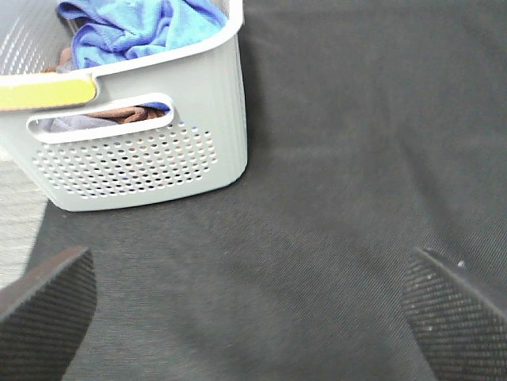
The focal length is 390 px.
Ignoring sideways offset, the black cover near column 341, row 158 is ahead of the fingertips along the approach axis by 34cm.
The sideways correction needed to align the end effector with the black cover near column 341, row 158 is 11cm right.
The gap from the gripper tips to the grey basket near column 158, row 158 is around 28cm.
